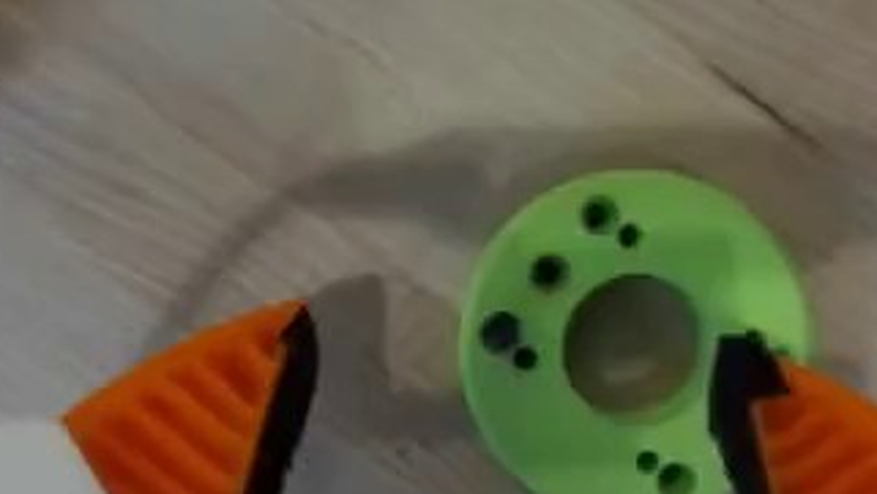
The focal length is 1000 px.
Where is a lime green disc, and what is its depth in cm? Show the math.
Position in the image: (632, 257)
Opposite edges: (537, 491), (712, 189)
Size in pixels = √((712 − 537)² + (491 − 189)²) = 349 px
True size ≈ 8.7 cm
Distance = focal length × true size / size in pixels = 1000 × 8.7 / 349 = 24.9 cm
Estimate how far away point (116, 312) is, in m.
0.262
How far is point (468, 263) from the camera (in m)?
0.264
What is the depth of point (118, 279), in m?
0.261
